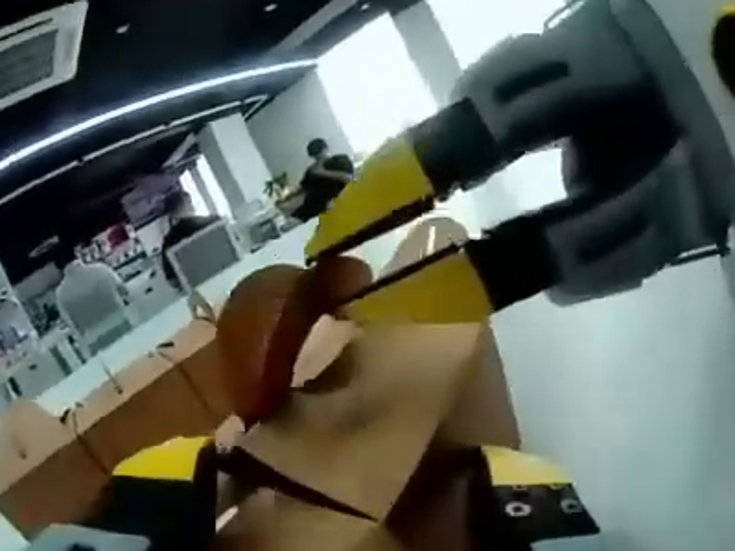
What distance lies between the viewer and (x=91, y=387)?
1.875ft

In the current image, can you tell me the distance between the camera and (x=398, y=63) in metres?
4.212

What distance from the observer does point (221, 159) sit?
5.073 meters

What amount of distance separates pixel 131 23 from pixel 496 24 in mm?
3530

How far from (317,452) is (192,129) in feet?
19.418

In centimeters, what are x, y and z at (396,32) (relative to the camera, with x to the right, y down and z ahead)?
(41.4, -291.4, 400.7)

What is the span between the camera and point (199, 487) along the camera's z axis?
0.258 feet

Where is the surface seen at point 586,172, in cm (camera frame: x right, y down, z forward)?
(7.2, -3.3, 10.8)

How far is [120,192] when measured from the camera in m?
4.793

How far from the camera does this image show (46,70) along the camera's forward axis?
5.358 ft

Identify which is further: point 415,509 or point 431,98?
point 431,98

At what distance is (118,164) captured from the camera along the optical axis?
4529mm

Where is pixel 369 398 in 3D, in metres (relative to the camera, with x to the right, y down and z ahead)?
(0.001, 0.039, 0.118)

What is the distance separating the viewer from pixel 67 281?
2.024m

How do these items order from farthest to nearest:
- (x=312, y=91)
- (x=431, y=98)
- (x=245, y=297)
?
(x=312, y=91) > (x=431, y=98) > (x=245, y=297)

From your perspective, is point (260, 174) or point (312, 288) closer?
point (312, 288)

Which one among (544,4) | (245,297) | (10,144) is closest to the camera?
(245,297)

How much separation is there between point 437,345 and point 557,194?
1.556 ft

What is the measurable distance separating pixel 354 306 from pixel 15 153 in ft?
13.879

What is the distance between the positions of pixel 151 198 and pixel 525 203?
3068mm

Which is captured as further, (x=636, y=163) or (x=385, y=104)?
(x=385, y=104)

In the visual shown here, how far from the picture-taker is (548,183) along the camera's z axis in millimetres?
575

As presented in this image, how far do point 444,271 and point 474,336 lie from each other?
0.043 meters
